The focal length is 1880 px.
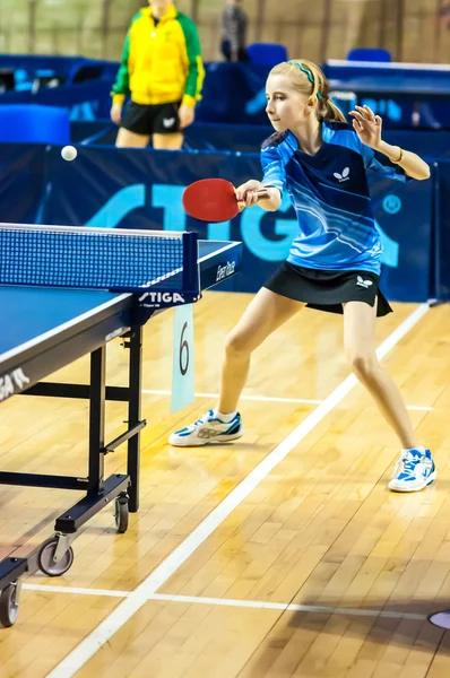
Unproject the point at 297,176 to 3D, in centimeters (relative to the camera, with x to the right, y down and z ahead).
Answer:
(28, -62, 723)

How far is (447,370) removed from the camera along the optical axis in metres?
10.4

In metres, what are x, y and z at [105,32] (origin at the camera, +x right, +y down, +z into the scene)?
(-1.83, -4.72, 28.96)

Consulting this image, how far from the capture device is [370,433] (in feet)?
28.1

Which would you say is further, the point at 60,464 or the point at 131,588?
the point at 60,464

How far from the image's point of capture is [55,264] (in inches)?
257

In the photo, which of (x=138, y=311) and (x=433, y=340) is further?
(x=433, y=340)

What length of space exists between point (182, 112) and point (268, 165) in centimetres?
762

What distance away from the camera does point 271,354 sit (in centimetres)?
1088

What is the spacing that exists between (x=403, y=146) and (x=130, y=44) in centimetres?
242

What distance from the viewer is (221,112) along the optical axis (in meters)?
21.8

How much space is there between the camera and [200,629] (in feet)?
17.9

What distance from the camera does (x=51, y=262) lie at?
257 inches

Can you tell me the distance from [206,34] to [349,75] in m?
7.03

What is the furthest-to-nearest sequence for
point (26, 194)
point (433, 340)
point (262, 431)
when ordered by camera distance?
point (26, 194)
point (433, 340)
point (262, 431)

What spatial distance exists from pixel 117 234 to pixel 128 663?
1926 mm

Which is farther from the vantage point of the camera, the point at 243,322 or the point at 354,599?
the point at 243,322

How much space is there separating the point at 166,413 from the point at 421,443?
138 cm

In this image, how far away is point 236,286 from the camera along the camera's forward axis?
44.4 feet

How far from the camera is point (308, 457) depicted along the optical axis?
8.06 m

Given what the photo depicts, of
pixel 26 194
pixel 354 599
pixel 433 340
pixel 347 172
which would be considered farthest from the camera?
pixel 26 194

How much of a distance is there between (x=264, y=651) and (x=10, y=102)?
1573cm

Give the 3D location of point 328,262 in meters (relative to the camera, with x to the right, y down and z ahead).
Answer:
(0.40, -0.30, 7.32)
